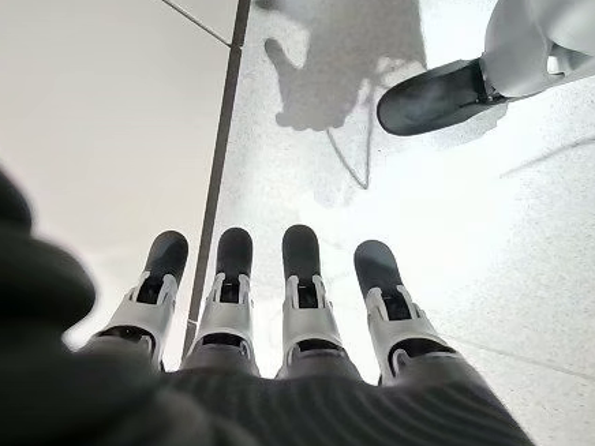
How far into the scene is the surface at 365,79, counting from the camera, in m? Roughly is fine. Estimated at 0.49 m.
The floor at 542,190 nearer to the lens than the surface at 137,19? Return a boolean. false
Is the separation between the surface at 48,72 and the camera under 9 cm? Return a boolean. false
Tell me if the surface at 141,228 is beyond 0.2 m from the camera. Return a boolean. true
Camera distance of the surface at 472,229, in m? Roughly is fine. 0.50 m.
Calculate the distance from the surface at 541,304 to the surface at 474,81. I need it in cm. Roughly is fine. The distance is about 26 cm.
